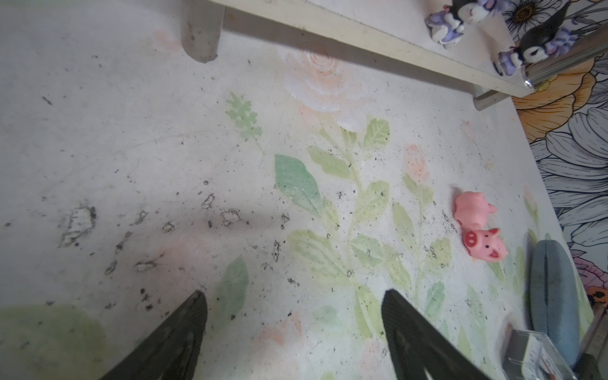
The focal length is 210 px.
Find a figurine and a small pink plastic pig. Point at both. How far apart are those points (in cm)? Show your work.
Figurine: at (547, 40), depth: about 22.1 cm
Small pink plastic pig: at (484, 244), depth: about 23.7 cm
Difference across the image: about 20.8 cm
Depth difference = 23.7 - 22.1 = 1.6 cm
Straight-line distance = sqrt(difference across the image^2 + depth difference^2) = sqrt(20.8^2 + 1.6^2) = 20.9 cm
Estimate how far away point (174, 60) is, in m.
0.142
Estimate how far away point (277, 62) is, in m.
0.184
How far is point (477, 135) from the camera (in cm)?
35.2
